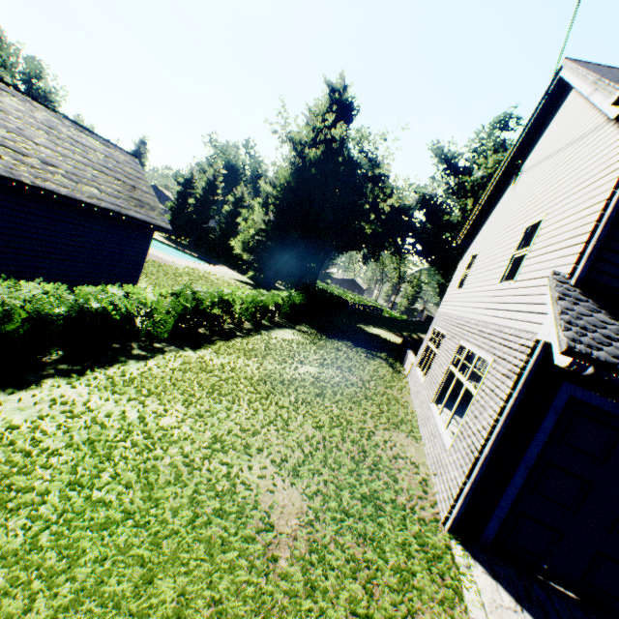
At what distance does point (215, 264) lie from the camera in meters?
40.2

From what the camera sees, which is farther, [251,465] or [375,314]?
[375,314]

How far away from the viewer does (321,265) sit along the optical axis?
6225 centimetres

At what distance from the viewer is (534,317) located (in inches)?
202

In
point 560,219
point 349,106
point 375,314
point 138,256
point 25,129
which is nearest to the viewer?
point 560,219

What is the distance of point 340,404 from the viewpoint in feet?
28.9

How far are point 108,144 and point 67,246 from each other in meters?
4.99

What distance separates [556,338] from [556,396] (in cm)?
145

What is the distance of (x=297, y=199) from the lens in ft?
109

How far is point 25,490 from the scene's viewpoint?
374 centimetres

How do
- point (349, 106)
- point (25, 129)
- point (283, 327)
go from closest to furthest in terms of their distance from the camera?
1. point (25, 129)
2. point (283, 327)
3. point (349, 106)

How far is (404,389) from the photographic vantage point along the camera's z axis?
12539 mm

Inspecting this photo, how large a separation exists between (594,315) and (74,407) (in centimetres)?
821

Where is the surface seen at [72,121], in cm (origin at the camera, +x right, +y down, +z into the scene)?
(-812, -643, 1058)

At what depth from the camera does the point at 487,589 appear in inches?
167

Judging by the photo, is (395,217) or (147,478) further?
(395,217)

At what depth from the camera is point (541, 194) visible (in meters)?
7.38

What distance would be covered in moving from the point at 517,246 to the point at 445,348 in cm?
388

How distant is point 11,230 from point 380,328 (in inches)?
1254

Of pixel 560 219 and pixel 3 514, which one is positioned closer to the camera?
pixel 3 514

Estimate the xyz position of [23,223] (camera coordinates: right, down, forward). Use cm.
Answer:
(-765, -229, 829)

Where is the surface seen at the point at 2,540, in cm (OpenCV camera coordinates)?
(-310, 233, 312)

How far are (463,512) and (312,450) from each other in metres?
2.74
